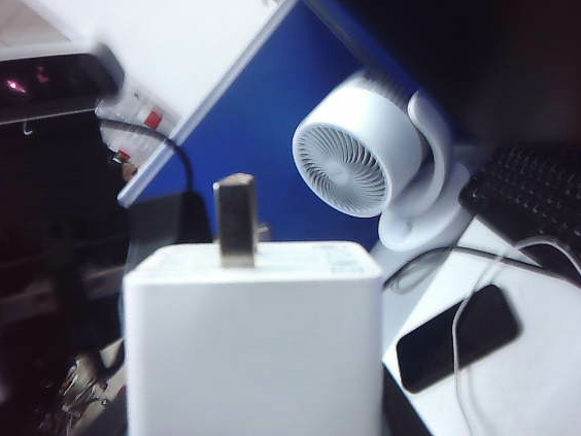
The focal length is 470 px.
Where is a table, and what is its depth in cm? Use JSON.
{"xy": [551, 386], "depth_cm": 44.9}
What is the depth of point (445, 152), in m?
0.701
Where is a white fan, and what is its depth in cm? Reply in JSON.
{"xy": [361, 158], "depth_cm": 67.5}
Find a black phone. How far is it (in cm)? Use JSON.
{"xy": [479, 330], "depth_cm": 53.3}
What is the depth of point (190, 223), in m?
0.195
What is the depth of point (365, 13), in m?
0.460
